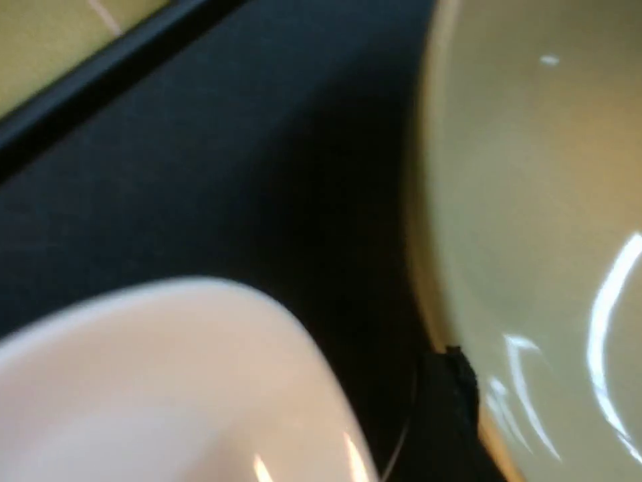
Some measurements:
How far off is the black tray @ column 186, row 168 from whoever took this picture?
0.194 meters.
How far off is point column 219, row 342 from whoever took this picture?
0.183 meters.
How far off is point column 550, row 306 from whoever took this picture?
0.239 meters.
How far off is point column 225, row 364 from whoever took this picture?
0.186 meters.
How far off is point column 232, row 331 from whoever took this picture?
0.182 meters.
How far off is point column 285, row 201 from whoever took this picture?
0.211 meters.
